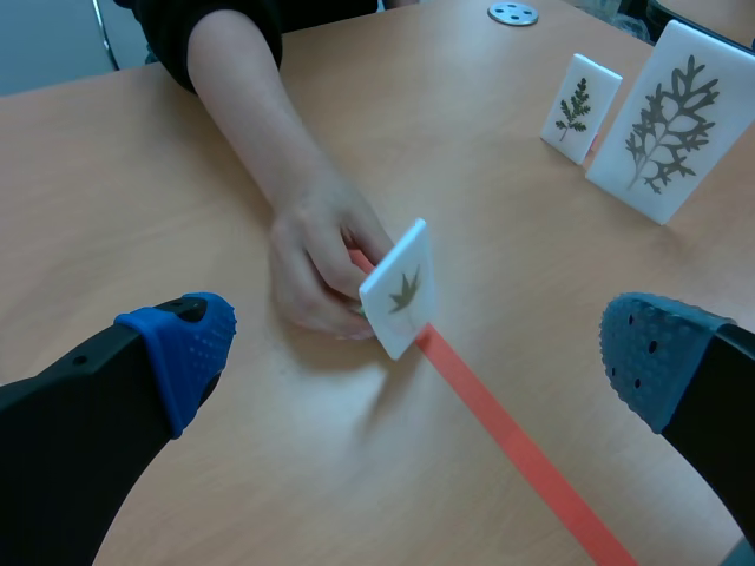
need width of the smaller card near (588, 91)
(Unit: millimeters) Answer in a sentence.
A gripper closing on the smaller card near (588, 91) needs an opening of about 52 mm.
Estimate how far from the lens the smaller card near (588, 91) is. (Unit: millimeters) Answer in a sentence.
Along the camera's viewing axis, the smaller card near (588, 91) is 439 mm out.
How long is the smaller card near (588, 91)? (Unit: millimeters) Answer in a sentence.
The true length of the smaller card near (588, 91), not its pixel size, is 88 mm.
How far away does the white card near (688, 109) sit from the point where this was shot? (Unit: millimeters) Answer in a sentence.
Along the camera's viewing axis, the white card near (688, 109) is 369 mm out.
